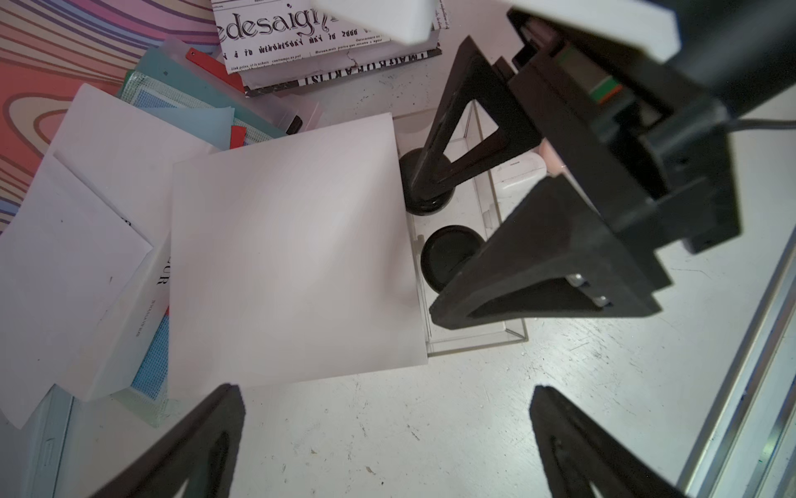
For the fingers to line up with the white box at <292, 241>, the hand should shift 70 mm left.
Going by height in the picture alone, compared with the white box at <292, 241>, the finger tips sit lower.
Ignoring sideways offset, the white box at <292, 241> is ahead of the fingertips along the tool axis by 104 mm.
